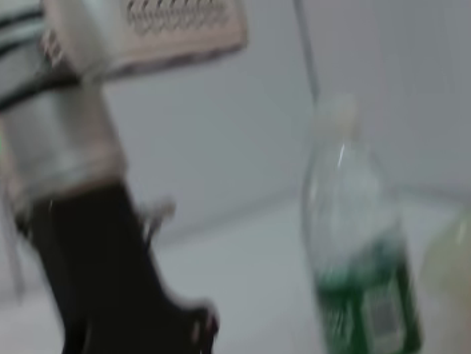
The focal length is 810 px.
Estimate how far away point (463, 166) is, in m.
0.860
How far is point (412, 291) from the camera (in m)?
0.475
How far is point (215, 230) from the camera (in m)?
0.979
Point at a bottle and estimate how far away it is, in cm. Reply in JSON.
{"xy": [356, 245], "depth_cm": 46.0}
